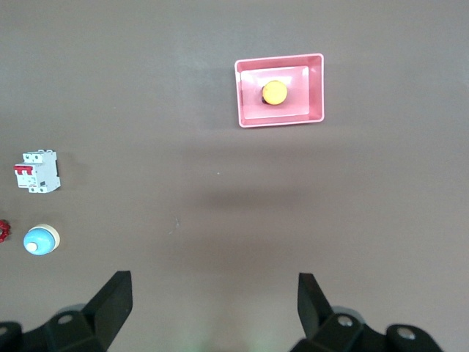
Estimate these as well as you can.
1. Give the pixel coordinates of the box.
(x=316, y=89)
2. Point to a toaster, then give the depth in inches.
no toaster in this image
